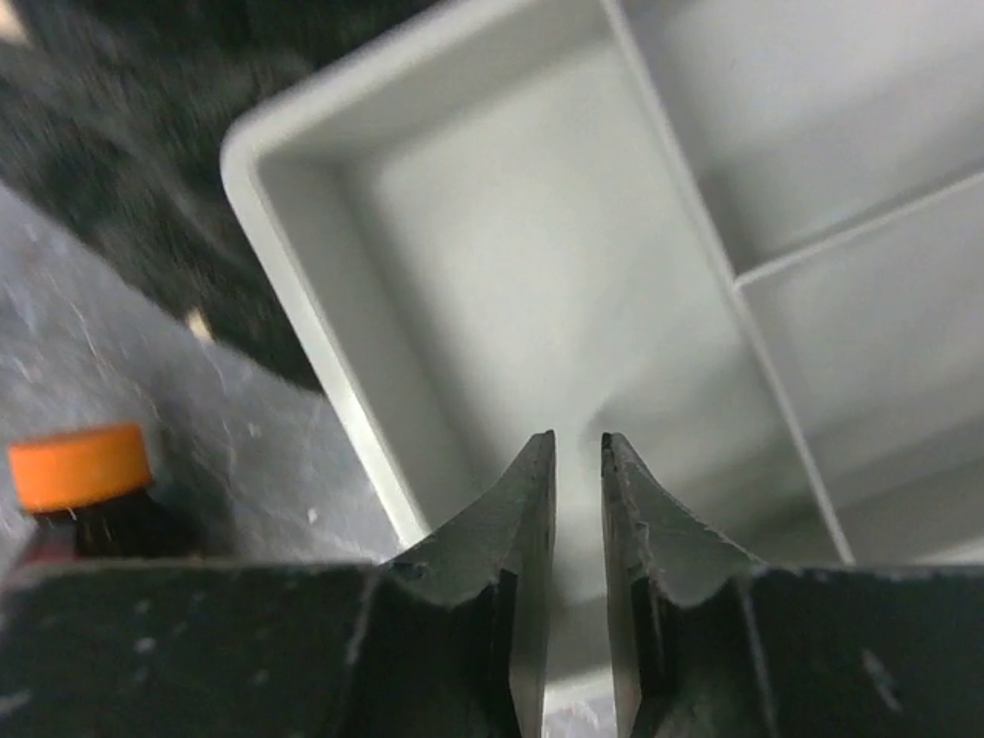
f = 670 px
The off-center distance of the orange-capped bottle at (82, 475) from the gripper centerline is 12.4 cm left.
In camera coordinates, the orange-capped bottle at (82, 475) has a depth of 16.5 cm.
